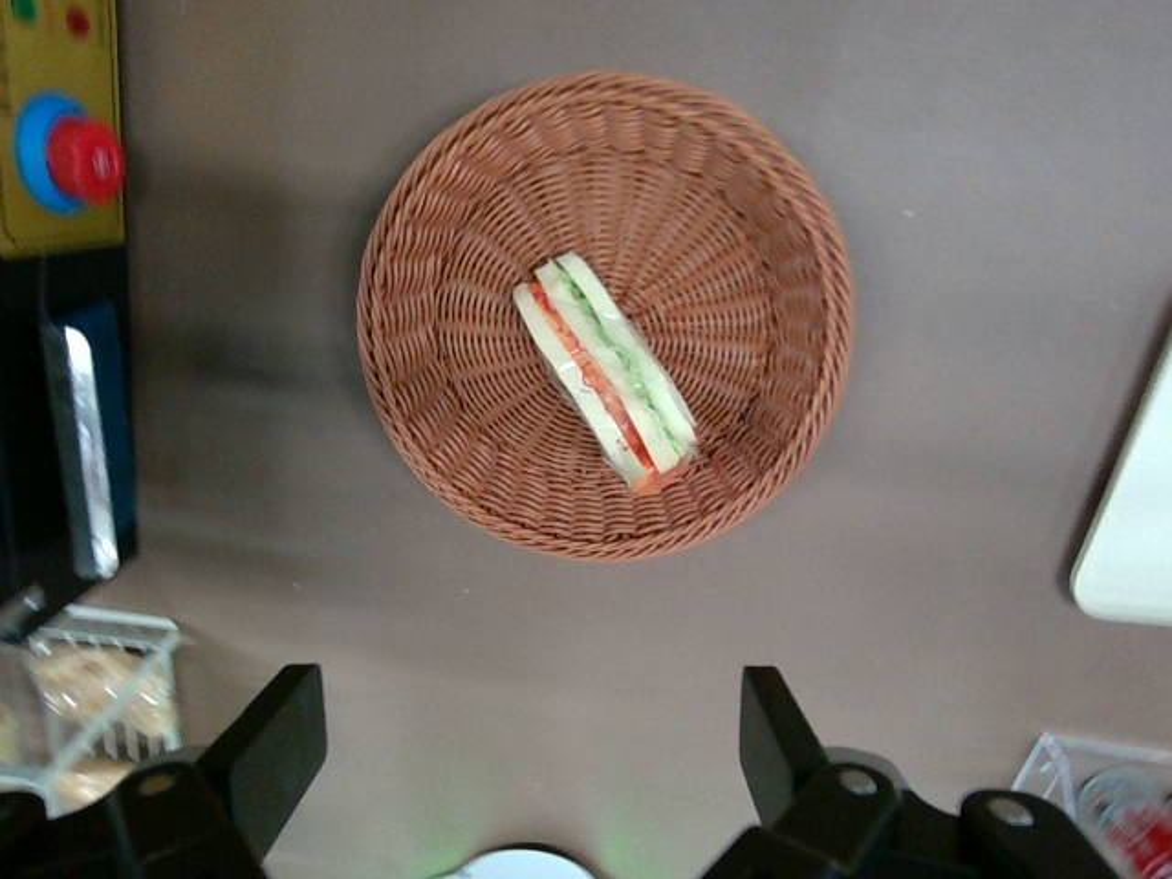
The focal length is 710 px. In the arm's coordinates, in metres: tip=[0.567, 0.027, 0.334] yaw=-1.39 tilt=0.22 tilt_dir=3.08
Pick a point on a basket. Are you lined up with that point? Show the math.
Basket: at (440, 440)
Going straight down, the gripper lands at: (589, 375)
Offset right in the image ≈ -0.102 m
Offset up in the image ≈ -0.060 m
Image right, in the arm's axes = (cos(yaw), sin(yaw)) = (cos(-1.39), sin(-1.39)) = (0.180, -0.984)
Image up, in the arm's axes = (-sin(yaw), cos(yaw)) = (0.984, 0.180)
Move = offset right × image right + offset up × image up = -0.102 × (0.180, -0.984) + (-0.060) × (0.984, 0.180) = (-0.077, 0.090) m
Goal = tip + move = (0.567, 0.027) + (-0.077, 0.090) = (0.490, 0.117) m
Distance to move = √((-0.077)² + 0.090²) = 0.118 m
Lined up (within 0.02 m)? 0.118 ≥ 0.02, so no
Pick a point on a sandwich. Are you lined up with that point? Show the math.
Sandwich: at (607, 372)
Going straight down, the gripper lands at: (589, 375)
Offset right in the image ≈ 0.011 m
Offset up in the image ≈ 0.002 m
Image right, in the arm's axes = (cos(yaw), sin(yaw)) = (cos(-1.39), sin(-1.39)) = (0.180, -0.984)
Image up, in the arm's axes = (-sin(yaw), cos(yaw)) = (0.984, 0.180)
Move = offset right × image right + offset up × image up = 0.011 × (0.180, -0.984) + 0.002 × (0.984, 0.180) = (0.004, -0.010) m
Goal = tip + move = (0.567, 0.027) + (0.004, -0.010) = (0.571, 0.017) m
Distance to move = √(0.004² + (-0.010)²) = 0.011 m
Lined up (within 0.02 m)? 0.011 < 0.02, so yes
